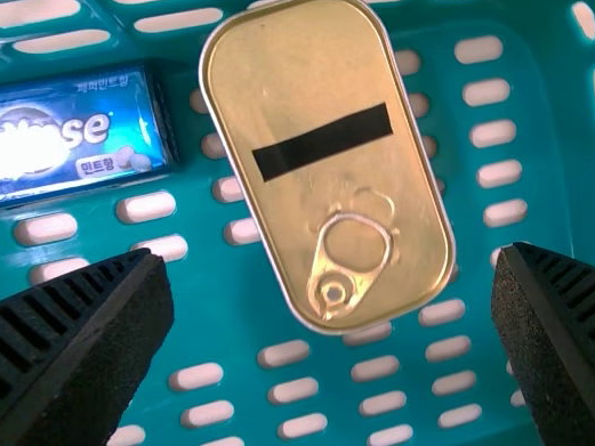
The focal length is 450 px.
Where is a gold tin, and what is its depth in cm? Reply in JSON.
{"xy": [303, 89], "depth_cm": 13.2}
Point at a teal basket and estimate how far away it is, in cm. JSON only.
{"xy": [564, 78], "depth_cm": 18.3}
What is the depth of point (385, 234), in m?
0.141
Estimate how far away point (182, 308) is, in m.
0.181
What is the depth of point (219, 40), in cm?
12.5
